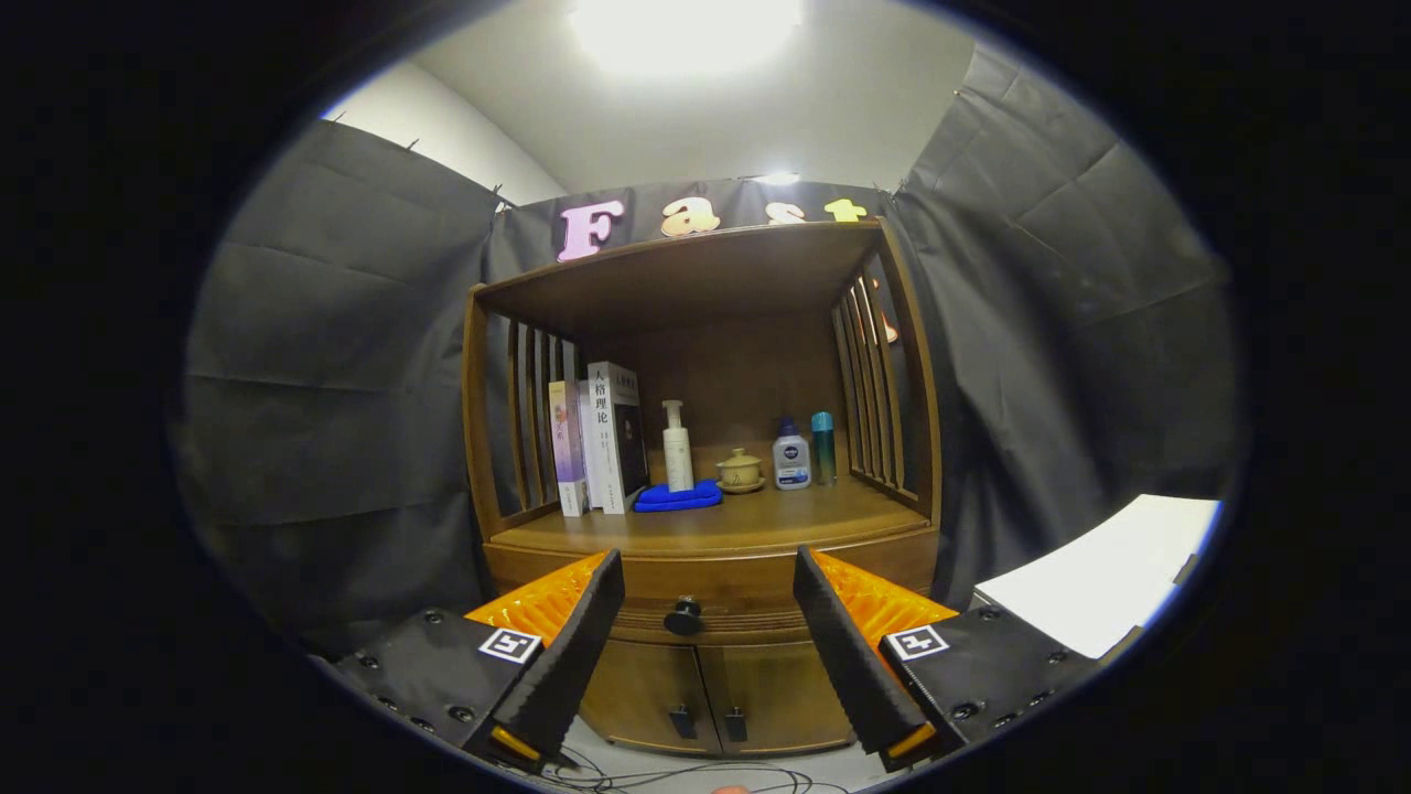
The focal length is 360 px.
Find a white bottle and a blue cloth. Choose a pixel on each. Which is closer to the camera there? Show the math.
White bottle: pixel (674, 437), depth ≈ 60.9 cm
Blue cloth: pixel (658, 500), depth ≈ 54.0 cm
Depths: 54.0 < 60.9
Closer: blue cloth
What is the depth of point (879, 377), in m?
0.472
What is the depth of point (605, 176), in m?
2.299
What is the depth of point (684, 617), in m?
0.310
